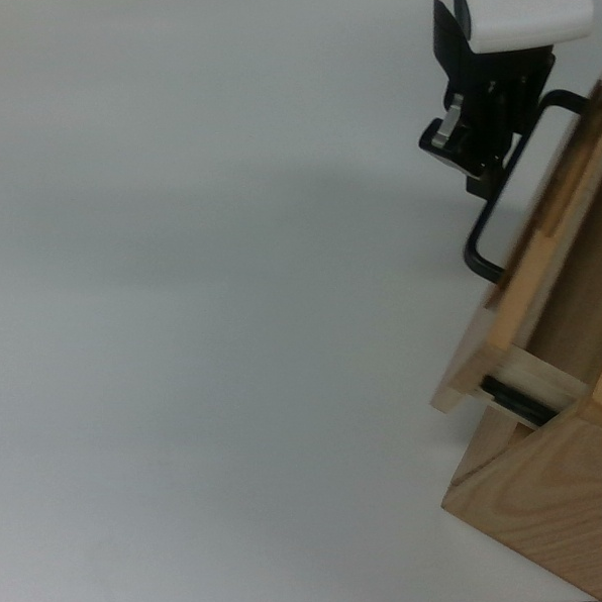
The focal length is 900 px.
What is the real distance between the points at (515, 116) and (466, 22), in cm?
14.9
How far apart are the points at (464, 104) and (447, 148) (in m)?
0.03
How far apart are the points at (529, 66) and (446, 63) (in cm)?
5.0
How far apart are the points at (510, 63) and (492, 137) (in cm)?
7.3
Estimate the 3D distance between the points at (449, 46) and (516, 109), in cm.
8.6
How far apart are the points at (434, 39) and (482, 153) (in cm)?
9.7
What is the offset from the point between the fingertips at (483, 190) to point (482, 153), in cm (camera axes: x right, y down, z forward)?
-1.5, -2.3, -4.6
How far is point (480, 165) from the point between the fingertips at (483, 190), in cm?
5.9
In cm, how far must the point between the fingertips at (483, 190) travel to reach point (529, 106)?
7.2
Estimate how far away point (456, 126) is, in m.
0.59
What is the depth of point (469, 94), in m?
0.58
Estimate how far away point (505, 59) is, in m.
0.55
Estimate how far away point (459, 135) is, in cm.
60.1
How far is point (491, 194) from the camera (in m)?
0.67
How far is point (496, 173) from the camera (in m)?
0.66
